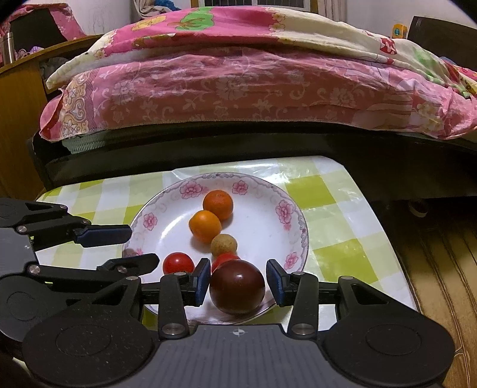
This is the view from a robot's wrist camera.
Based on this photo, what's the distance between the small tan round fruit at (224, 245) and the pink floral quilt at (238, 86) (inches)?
Approx. 8.2 in.
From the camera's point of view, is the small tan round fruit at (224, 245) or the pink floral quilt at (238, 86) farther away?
The pink floral quilt.
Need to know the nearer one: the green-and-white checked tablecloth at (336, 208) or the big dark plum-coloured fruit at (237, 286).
The big dark plum-coloured fruit.
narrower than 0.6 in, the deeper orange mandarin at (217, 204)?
Nope.
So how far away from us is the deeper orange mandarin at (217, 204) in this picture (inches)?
Approx. 9.3 in.
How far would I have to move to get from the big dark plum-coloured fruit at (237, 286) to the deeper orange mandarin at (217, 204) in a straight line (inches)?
Approx. 4.5 in.
